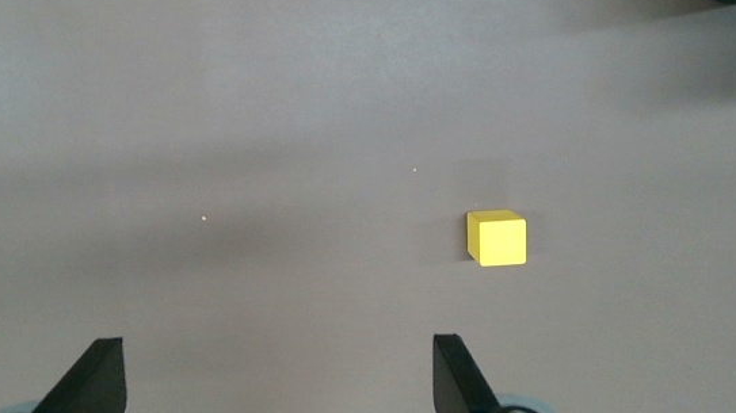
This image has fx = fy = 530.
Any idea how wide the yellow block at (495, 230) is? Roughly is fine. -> approximately 6 centimeters
